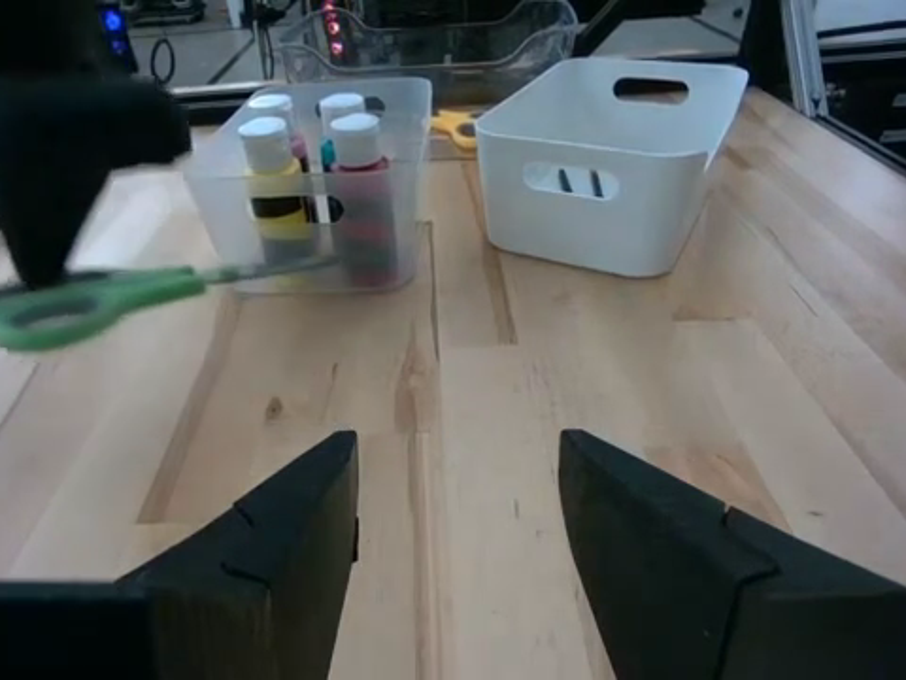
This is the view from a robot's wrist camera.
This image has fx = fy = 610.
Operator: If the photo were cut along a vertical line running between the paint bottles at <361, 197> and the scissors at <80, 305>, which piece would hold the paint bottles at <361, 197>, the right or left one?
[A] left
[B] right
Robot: [B] right
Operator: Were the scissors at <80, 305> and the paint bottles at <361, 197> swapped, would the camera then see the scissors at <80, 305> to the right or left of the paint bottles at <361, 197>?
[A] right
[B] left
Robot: [A] right
